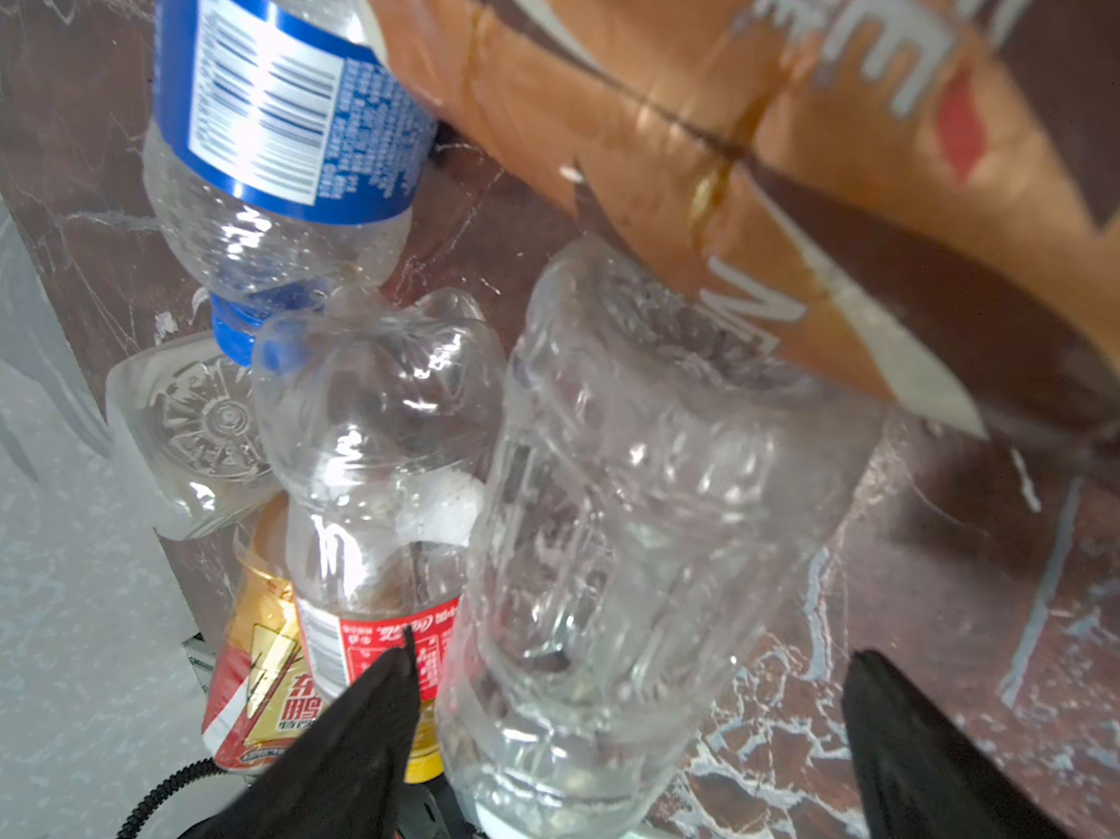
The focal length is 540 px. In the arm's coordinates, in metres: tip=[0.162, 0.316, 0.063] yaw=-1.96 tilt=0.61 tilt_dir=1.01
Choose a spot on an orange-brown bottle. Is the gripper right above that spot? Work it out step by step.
Orange-brown bottle: pixel (832, 132)
Where the gripper would land: (617, 676)
Gap right in the picture ≈ 0.026 m
Gap up in the picture ≈ 0.082 m
Picture right, in the arm's axes = (cos(yaw), sin(yaw)) = (cos(-1.96), sin(-1.96)) = (-0.379, -0.925)
Picture up, in the arm's axes = (-sin(yaw), cos(yaw)) = (0.925, -0.379)
Move = gap right × picture right + gap up × picture up = 0.026 × (-0.379, -0.925) + 0.082 × (0.925, -0.379) = (0.066, -0.055) m
Target = tip + move = (0.162, 0.316) + (0.066, -0.055) = (0.228, 0.261) m
Length of the move = √(0.066² + (-0.055)²) = 0.086 m
Lined up (within 0.02 m)? 0.086 ≥ 0.02, so no
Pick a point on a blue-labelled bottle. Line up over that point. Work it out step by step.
Blue-labelled bottle: pixel (267, 116)
Where the gripper would land: (617, 676)
Gap right in the picture ≈ -0.080 m
Gap up in the picture ≈ 0.086 m
Picture right, in the arm's axes = (cos(yaw), sin(yaw)) = (cos(-1.96), sin(-1.96)) = (-0.379, -0.925)
Picture up, in the arm's axes = (-sin(yaw), cos(yaw)) = (0.925, -0.379)
Move = gap right × picture right + gap up × picture up = -0.080 × (-0.379, -0.925) + 0.086 × (0.925, -0.379) = (0.110, 0.041) m
Target = tip + move = (0.162, 0.316) + (0.110, 0.041) = (0.272, 0.357) m
Length of the move = √(0.110² + 0.041²) = 0.117 m
Lined up before the move (within 0.02 m)? 0.117 ≥ 0.02, so no
